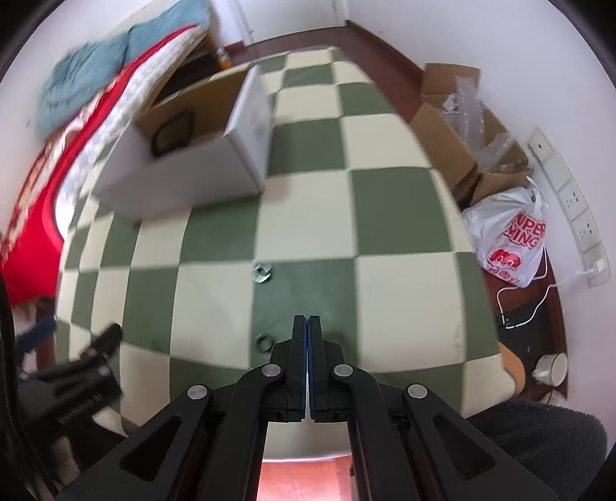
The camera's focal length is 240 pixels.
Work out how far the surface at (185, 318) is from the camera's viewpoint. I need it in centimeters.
Approx. 16.7 cm
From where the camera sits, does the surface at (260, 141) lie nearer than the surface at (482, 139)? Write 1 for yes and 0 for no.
1
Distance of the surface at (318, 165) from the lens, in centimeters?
Approx. 19.2 cm
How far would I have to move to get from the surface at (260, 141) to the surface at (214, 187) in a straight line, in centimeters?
Approx. 5.5 cm
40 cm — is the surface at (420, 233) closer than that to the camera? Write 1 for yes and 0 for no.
1
